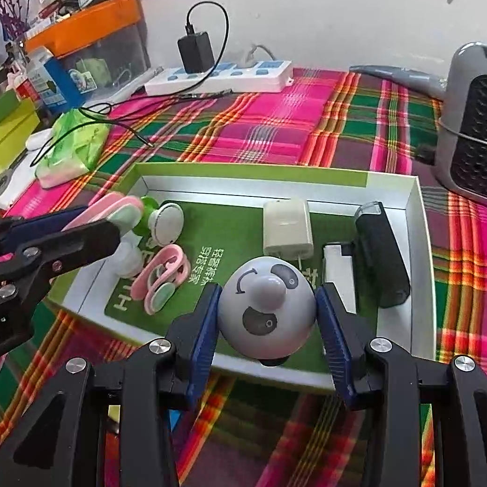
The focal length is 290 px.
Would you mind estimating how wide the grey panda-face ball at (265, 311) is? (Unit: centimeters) 3.9 cm
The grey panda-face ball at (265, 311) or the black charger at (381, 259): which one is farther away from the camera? the black charger
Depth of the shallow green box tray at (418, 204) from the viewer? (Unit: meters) 0.173 m
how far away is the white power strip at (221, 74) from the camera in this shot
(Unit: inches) 15.7 in
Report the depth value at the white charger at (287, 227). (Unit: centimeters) 18.9 cm
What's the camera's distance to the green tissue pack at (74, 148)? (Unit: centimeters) 29.7 cm
